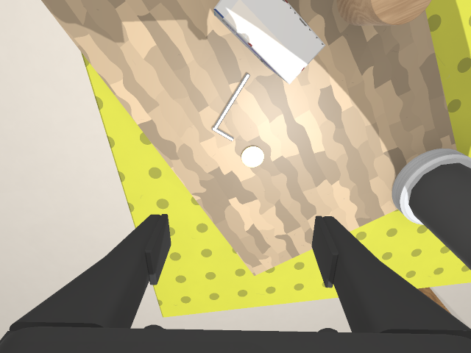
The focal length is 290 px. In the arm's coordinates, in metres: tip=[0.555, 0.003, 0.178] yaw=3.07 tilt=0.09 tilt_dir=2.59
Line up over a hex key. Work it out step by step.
Hex key: pixel (228, 107)
Spot straight below the gripper: (225, 106)
Gap right in the image ≈ 0.002 m
Gap up in the image ≈ 0.000 m
Image right, in the arm's axes = (cos(yaw), sin(yaw)) = (cos(3.07), sin(3.07)) = (-0.997, 0.072)
Image up, in the arm's axes = (-sin(yaw), cos(yaw)) = (-0.072, -0.997)
Move = gap right × image right + gap up × image up = 0.002 × (-0.997, 0.072) + 0.000 × (-0.072, -0.997) = (-0.002, 0.000) m
New position = tip + move = (0.555, 0.003) + (-0.002, 0.000) = (0.553, 0.003) m
Distance to move = √((-0.002)² + 0.000²) = 0.002 m
Lined up already (within 0.02 m)? 0.002 < 0.02, so yes
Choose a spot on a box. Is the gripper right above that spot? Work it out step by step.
Box: pixel (271, 34)
Spot straight below the gripper: (225, 106)
Gap right in the image ≈ 0.024 m
Gap up in the image ≈ 0.065 m
Image right, in the arm's axes = (cos(yaw), sin(yaw)) = (cos(3.07), sin(3.07)) = (-0.997, 0.072)
Image up, in the arm's axes = (-sin(yaw), cos(yaw)) = (-0.072, -0.997)
Move = gap right × image right + gap up × image up = 0.024 × (-0.997, 0.072) + 0.065 × (-0.072, -0.997) = (-0.029, -0.063) m
New position = tip + move = (0.555, 0.003) + (-0.029, -0.063) = (0.526, -0.060) m
Distance to move = √((-0.029)² + (-0.063)²) = 0.069 m
Lined up (within 0.02 m)? 0.069 ≥ 0.02, so no
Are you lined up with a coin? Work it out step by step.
Coin: pixel (252, 157)
Spot straight below the gripper: (225, 106)
Gap right in the image ≈ 0.027 m
Gap up in the image ≈ -0.053 m
Image right, in the arm's axes = (cos(yaw), sin(yaw)) = (cos(3.07), sin(3.07)) = (-0.997, 0.072)
Image up, in the arm's axes = (-sin(yaw), cos(yaw)) = (-0.072, -0.997)
Move = gap right × image right + gap up × image up = 0.027 × (-0.997, 0.072) + (-0.053) × (-0.072, -0.997) = (-0.023, 0.055) m
New position = tip + move = (0.555, 0.003) + (-0.023, 0.055) = (0.532, 0.058) m
Distance to move = √((-0.023)² + 0.055²) = 0.060 m
Lined up (within 0.02 m)? 0.060 ≥ 0.02, so no
